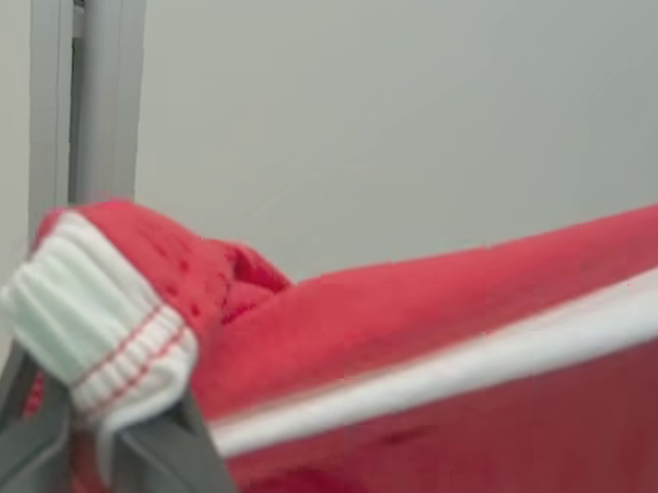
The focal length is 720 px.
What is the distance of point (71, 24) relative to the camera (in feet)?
1.373

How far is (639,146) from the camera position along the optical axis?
889mm

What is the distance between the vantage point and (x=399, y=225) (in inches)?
26.12

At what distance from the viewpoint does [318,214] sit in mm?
595

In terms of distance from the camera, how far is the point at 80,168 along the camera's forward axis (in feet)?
1.440

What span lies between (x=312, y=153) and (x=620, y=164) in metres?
0.428

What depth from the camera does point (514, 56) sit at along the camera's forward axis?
0.716 meters

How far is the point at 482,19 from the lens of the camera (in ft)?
2.216

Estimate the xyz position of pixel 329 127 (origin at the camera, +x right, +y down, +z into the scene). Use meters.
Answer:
(-0.002, -0.091, 0.583)

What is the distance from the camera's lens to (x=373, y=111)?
611mm

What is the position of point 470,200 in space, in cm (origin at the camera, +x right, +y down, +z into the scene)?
(12.1, -4.0, 72.1)

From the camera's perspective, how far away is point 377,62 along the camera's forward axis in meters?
0.603

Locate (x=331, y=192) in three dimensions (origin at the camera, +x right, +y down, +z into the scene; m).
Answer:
(0.000, -0.042, 0.599)
